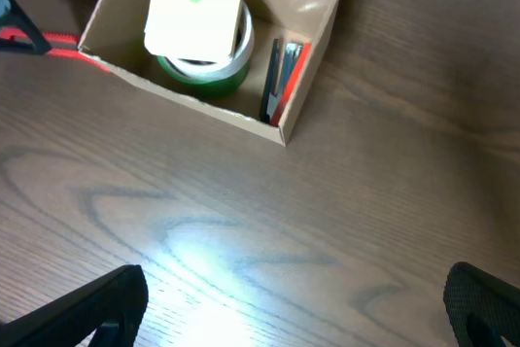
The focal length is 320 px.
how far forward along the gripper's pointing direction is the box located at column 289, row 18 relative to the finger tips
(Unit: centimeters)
31.5
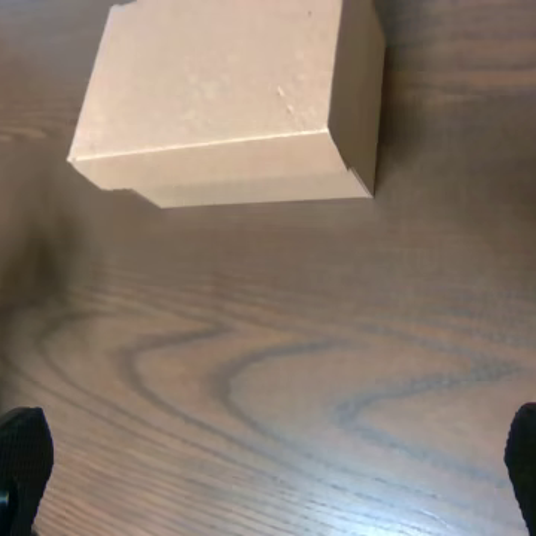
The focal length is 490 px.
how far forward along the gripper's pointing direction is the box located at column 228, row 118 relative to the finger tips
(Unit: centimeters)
22.3
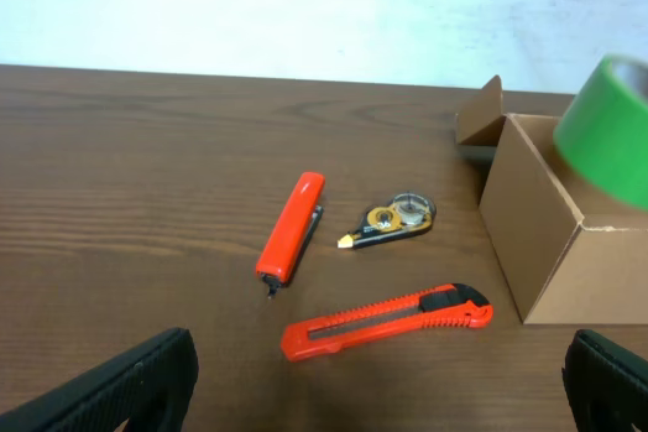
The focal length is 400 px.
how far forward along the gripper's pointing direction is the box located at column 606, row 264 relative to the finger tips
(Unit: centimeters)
13.2
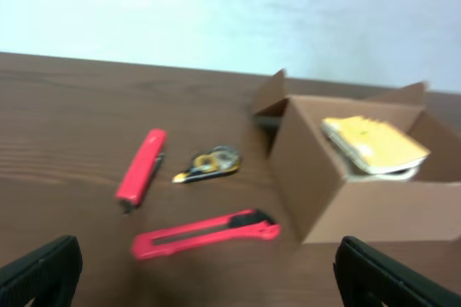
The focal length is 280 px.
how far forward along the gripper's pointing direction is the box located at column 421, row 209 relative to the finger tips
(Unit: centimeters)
14.2
